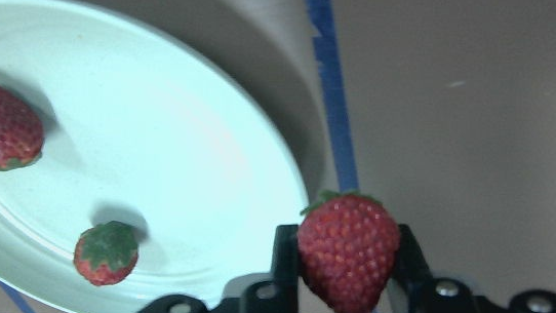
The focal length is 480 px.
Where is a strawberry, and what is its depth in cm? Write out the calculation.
Pixel: (348, 237)
Opposite edges: (327, 303), (360, 195)
Span in pixels = sqrt((360 - 327)^2 + (303 - 195)^2) = 113 px
Real span: about 3.1 cm
Depth = focal length * real span / span in pixels = 480 * 3.1 / 113 = 13.2 cm
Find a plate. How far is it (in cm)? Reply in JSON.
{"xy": [159, 147], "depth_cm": 22.1}
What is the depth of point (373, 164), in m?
0.22
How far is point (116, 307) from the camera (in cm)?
27.8
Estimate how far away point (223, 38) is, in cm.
19.1
